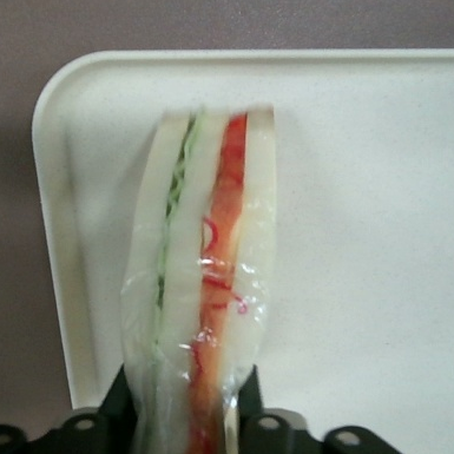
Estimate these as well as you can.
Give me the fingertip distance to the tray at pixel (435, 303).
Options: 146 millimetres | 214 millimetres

146 millimetres

